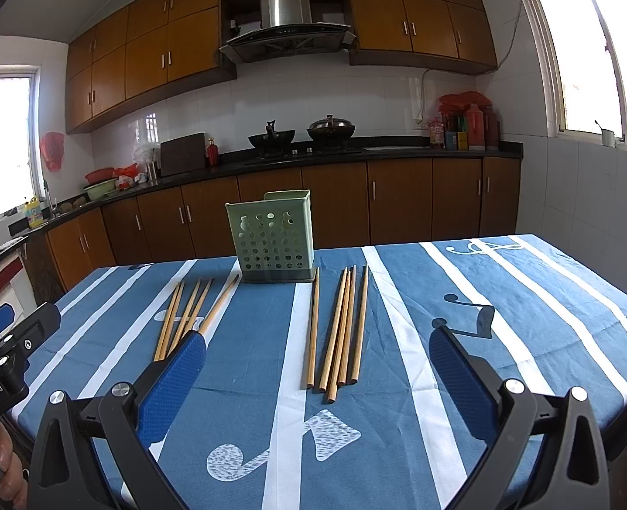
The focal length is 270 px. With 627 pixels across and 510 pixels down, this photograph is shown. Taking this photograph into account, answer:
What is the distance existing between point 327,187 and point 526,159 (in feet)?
4.56

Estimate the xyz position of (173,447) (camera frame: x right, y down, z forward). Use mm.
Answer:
(-127, 174, 173)

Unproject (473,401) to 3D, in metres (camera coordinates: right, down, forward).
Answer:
(0.052, 0.048, 0.067)

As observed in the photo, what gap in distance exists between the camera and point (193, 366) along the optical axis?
0.10 metres

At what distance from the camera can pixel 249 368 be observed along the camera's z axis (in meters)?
0.27

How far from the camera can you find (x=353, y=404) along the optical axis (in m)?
0.22

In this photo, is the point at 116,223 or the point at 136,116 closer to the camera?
the point at 116,223

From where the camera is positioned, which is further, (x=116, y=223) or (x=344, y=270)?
(x=116, y=223)

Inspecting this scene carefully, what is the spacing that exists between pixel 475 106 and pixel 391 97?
25.46 inches

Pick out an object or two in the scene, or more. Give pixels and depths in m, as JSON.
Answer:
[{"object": "pale green perforated utensil holder", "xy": [273, 236], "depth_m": 0.414}]

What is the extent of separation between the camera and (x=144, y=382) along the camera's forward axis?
0.226 feet

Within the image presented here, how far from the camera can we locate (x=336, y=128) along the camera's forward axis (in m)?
1.52

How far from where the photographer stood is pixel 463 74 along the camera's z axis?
1.61 m

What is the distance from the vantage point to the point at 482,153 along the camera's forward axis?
139.5cm

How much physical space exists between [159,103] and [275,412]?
7.923 feet

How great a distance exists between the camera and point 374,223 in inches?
61.68

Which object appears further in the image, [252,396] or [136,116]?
[136,116]

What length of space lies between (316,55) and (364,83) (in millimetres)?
426
